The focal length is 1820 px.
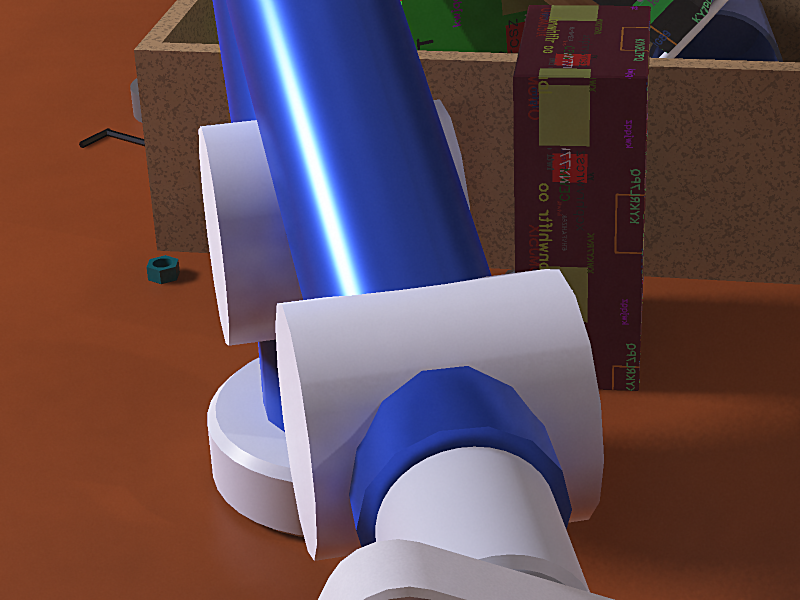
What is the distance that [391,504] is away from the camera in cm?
57.9

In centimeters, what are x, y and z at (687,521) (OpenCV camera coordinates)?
(12.3, 9.5, 78.1)

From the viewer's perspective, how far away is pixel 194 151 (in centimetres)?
99.2

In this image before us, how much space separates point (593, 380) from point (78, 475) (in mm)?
302

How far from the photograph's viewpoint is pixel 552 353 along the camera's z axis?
2.044 feet

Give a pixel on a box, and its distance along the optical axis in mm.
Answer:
[586,168], 822 mm

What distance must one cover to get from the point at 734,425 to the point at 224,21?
0.298m

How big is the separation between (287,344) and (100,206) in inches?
18.44

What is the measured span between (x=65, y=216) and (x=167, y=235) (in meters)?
0.084

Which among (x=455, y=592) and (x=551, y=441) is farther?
(x=551, y=441)

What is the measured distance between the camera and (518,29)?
111.2cm

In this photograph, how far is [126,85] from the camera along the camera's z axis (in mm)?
1250

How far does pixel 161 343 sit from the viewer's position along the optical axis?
3.065ft

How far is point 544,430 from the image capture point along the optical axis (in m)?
0.615

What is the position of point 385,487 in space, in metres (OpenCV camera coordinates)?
(-0.005, 0.061, 0.589)

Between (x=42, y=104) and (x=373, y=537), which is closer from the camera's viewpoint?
(x=373, y=537)

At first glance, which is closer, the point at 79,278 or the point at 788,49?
the point at 79,278

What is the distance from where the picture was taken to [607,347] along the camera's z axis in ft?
2.839
